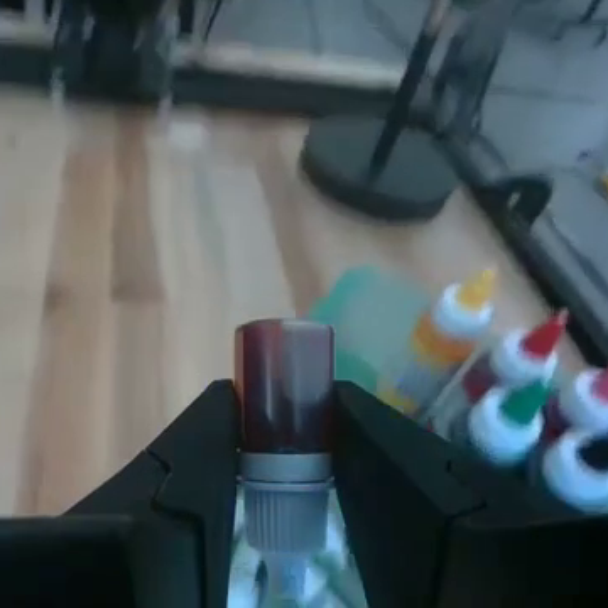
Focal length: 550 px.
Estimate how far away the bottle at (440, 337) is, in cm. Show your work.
True size ≈ 3.2 cm
Endpoints: (419, 321), (468, 357)
Size in pixels = sqrt((468 - 419)^2 + (357 - 321)^2) = 61 px
Depth = focal length * true size / size in pixels = 550 * 3.2 / 61 = 28.9 cm
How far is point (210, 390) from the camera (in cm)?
10.1
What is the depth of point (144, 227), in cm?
43.9
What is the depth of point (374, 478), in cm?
7.9
